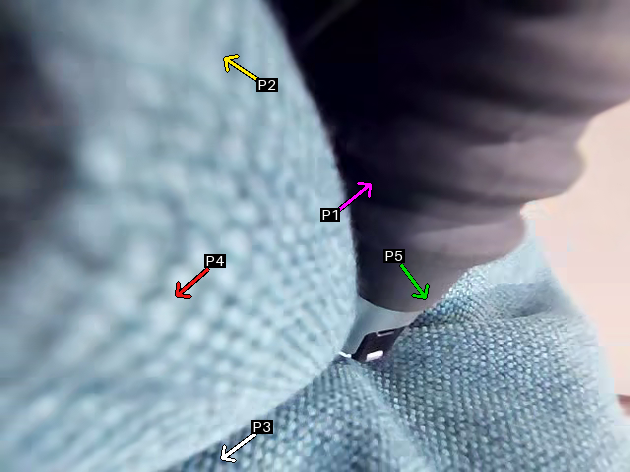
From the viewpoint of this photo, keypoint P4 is 4.3 cm away.
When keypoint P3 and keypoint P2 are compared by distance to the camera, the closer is keypoint P2.
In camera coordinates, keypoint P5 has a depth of 8.2 cm.
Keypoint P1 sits 6.7 cm from the camera.
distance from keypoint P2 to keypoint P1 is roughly 3.8 cm
